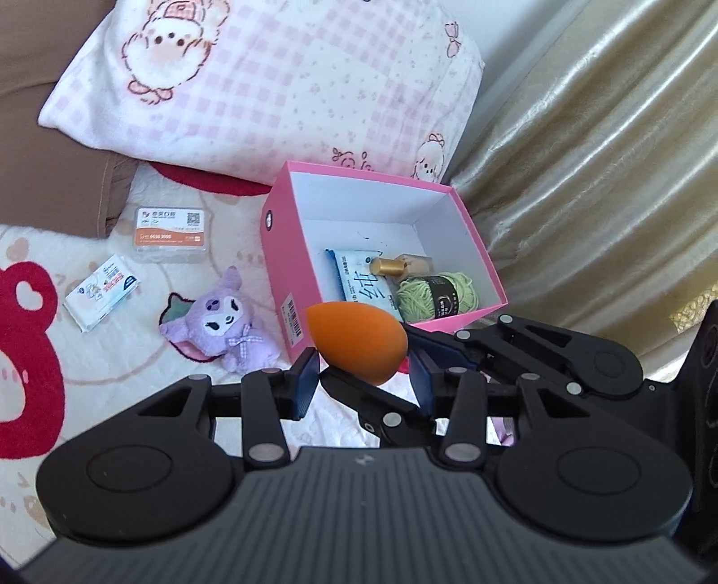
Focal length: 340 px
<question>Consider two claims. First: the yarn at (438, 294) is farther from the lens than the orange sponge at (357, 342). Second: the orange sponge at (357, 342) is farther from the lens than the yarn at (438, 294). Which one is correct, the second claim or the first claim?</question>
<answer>the first claim</answer>
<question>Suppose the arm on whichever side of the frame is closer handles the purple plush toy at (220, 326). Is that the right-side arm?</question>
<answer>no</answer>
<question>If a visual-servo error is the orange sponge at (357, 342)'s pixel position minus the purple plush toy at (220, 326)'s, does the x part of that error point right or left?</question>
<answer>right</answer>
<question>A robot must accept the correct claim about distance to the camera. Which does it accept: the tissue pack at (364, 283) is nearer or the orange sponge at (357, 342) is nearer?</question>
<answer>the orange sponge is nearer</answer>
